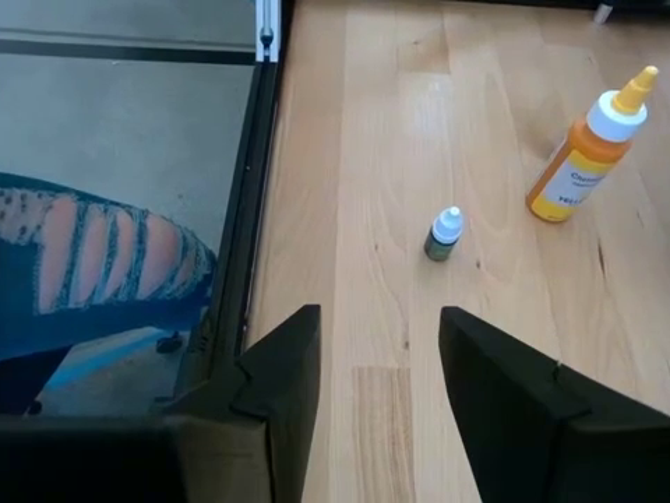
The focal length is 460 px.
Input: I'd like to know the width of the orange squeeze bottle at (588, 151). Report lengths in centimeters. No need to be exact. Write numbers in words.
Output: three centimetres
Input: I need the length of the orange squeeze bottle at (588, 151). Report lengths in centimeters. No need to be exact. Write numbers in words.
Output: twelve centimetres
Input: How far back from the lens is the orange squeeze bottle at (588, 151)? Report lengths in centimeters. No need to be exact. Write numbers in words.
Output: twenty-seven centimetres
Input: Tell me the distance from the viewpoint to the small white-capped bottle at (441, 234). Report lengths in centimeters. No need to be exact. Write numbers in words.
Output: twenty-eight centimetres
